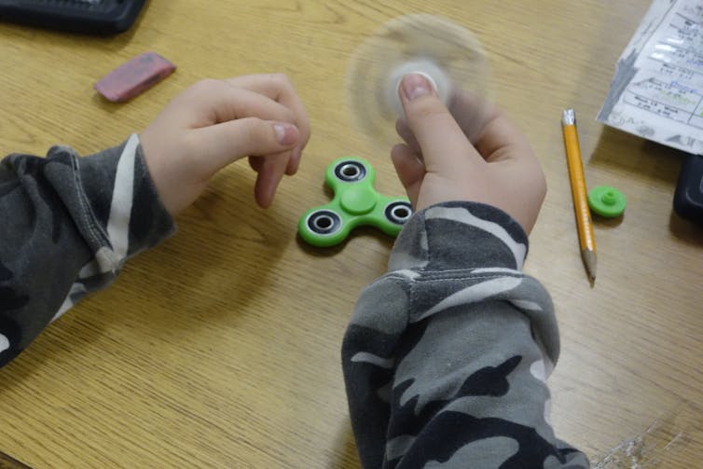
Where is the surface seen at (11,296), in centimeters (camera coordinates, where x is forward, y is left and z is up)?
(50, 24, -4)

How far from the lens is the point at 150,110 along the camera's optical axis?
65 centimetres

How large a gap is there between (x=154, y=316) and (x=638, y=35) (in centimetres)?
53

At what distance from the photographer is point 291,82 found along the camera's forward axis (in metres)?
0.67

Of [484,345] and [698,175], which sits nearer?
[484,345]

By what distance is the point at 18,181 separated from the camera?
543 millimetres

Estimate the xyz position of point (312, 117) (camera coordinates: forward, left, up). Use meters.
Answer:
(0.64, 0.04, 0.11)

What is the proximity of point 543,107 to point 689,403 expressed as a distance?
29 centimetres

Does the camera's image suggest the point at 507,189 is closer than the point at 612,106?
Yes

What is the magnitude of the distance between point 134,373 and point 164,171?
159 mm

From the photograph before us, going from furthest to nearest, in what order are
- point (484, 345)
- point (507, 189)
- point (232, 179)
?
point (232, 179)
point (507, 189)
point (484, 345)

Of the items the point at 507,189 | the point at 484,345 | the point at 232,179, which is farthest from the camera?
the point at 232,179

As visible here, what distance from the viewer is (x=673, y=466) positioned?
1.46ft

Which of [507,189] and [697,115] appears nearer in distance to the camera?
[507,189]

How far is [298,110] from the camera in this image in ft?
2.01

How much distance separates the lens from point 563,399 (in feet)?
1.57

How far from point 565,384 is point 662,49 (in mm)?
368

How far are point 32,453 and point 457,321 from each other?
11.3 inches

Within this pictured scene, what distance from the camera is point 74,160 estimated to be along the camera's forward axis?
54 cm

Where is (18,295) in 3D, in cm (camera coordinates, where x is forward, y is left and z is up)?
(50, 24, -4)

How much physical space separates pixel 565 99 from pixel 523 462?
1.24 feet

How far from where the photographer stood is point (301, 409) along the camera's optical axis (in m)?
0.48

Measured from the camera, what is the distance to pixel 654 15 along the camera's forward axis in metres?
0.70
